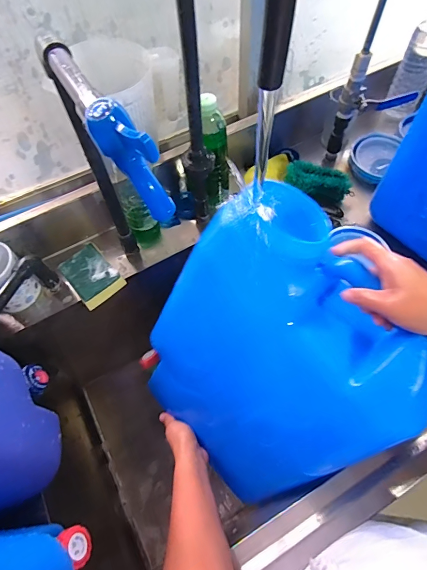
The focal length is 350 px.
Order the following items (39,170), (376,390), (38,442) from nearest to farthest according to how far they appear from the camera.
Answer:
1. (376,390)
2. (38,442)
3. (39,170)

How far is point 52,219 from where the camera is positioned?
608 millimetres

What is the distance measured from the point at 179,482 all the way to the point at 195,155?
47.0 centimetres

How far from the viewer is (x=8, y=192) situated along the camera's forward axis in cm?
67.6

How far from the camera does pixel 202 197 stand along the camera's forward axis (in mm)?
636

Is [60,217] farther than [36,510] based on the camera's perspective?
Yes

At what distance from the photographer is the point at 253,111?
741mm

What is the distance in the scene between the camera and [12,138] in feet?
1.981

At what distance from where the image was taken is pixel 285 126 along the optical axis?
753 millimetres

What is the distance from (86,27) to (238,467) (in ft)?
2.300

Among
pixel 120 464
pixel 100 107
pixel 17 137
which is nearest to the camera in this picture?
pixel 100 107

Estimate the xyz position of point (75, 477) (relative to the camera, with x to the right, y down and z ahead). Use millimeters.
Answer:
(-258, 360, 659)

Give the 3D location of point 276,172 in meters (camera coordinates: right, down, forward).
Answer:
(0.126, -0.223, 0.700)

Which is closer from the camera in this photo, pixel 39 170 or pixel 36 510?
pixel 36 510

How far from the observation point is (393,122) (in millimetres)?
781

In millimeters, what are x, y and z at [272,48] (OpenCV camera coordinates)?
(40, -161, 240)

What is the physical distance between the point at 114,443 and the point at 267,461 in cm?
47.2

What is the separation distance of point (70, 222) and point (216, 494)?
0.638 meters

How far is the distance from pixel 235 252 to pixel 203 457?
1.090 feet

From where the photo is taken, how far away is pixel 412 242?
0.586 m

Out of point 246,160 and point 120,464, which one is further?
point 120,464

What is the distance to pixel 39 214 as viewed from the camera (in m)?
0.580

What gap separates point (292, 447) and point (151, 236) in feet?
1.416
